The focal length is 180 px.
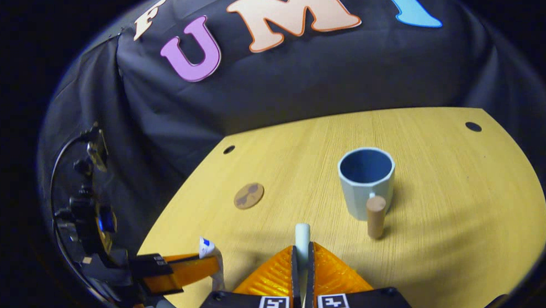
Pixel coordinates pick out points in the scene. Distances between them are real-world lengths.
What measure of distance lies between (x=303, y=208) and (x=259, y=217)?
0.319 ft

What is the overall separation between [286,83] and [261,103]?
0.135 meters

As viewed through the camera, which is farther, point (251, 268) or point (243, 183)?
point (243, 183)

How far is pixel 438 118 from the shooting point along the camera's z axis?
1.156 ft

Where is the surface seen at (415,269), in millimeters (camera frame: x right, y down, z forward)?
(181, 169, 125)

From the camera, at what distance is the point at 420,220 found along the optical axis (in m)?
0.181

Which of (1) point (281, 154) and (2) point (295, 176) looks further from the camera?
(1) point (281, 154)

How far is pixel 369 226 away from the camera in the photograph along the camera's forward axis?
17.6 cm

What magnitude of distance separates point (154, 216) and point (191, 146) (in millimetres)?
492

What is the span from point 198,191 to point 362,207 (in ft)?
1.709

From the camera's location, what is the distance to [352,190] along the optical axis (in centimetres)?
20.3

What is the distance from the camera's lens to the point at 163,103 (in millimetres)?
619

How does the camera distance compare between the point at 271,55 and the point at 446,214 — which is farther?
the point at 271,55

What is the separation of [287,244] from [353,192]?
15.5 cm

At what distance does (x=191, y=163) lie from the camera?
2.748 ft

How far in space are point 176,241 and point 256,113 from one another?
1.886 feet

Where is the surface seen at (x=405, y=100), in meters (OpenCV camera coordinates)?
(0.414, -0.216, 0.432)

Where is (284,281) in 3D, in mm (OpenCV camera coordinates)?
(3, 81, 75)

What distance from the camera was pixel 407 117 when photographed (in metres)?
0.423

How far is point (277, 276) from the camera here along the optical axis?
0.268ft

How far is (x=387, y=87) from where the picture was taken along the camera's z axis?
43.2cm

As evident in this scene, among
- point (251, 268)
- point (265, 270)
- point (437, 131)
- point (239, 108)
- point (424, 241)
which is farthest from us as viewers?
point (239, 108)

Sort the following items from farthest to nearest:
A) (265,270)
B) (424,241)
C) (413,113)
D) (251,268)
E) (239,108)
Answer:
1. (239,108)
2. (413,113)
3. (251,268)
4. (424,241)
5. (265,270)
